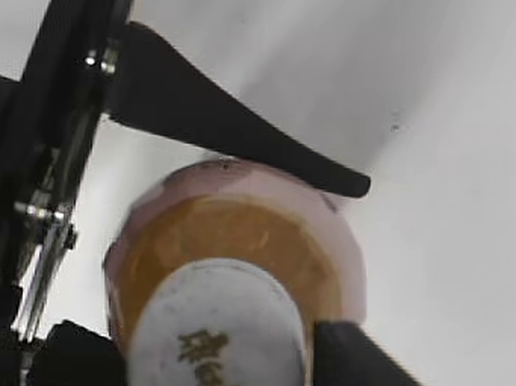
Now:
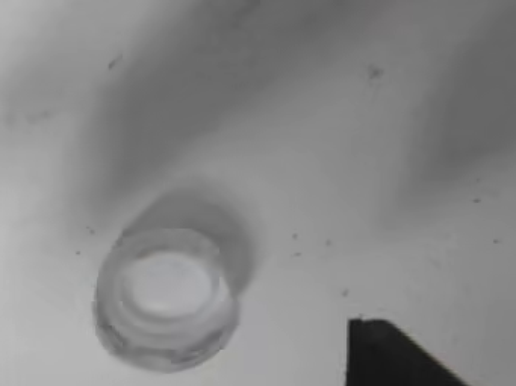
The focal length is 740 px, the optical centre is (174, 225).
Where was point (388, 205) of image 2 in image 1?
out of view
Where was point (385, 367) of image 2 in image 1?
on the gripper
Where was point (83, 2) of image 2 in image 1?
out of view
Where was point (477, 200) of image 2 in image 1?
out of view
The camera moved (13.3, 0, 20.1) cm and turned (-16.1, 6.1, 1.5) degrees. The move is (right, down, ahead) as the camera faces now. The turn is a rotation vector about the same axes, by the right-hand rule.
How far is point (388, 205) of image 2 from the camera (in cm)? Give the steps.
In image 1: out of view, so can't triangulate
Depth by eye ≈ 15.3 cm
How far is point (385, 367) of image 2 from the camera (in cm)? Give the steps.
In image 1: it moves with the camera, so can't triangulate
Depth by eye ≈ 10.1 cm
